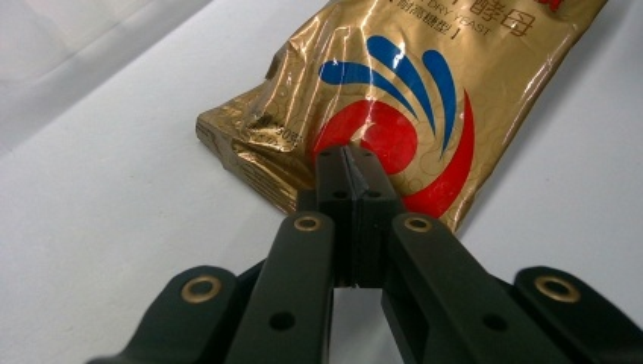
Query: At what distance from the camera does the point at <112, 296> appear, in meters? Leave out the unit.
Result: 0.101
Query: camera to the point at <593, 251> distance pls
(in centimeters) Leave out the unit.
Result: 10.7
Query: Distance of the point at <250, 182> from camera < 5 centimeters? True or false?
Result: false
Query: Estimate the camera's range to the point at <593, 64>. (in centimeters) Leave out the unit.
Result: 14.6
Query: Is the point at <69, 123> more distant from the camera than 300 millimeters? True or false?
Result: false
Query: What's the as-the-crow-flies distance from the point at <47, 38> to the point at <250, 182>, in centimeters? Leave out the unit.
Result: 10.9
